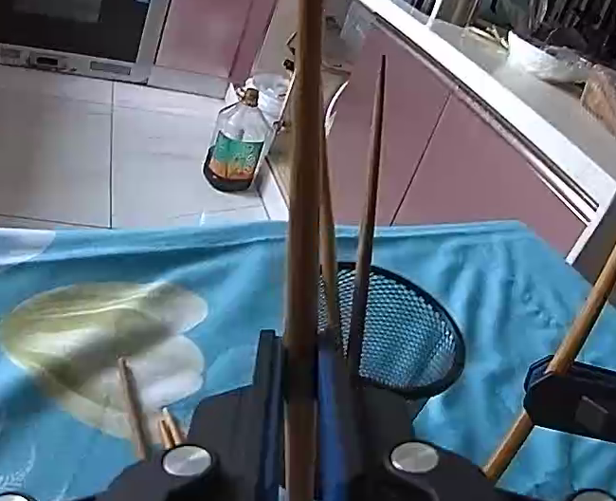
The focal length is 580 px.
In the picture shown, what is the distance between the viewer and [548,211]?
0.781 m

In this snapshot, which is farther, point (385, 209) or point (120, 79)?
point (120, 79)

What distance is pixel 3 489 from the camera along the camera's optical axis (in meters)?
0.229

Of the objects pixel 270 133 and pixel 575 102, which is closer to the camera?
pixel 575 102

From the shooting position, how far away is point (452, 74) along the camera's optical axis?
1.006m

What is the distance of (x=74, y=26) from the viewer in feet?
6.804

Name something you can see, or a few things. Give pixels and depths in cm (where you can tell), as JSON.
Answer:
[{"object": "wooden chopstick", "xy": [305, 193]}, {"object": "oil bottle", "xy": [239, 145], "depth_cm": 180.8}]

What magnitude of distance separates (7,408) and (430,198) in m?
0.899

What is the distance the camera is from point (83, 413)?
281mm

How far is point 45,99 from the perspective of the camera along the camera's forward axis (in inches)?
77.56

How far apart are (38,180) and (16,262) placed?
55.67 inches

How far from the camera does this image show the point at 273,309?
1.298 ft

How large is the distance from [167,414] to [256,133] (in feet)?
5.179

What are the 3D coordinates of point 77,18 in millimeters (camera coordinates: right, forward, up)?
(-917, 2055, 905)

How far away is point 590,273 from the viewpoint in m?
0.733

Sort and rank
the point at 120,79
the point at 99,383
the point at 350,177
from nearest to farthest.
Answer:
the point at 99,383, the point at 350,177, the point at 120,79

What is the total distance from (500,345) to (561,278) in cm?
17.2

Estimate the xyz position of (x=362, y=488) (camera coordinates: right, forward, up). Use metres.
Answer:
(0.008, 0.078, -0.034)
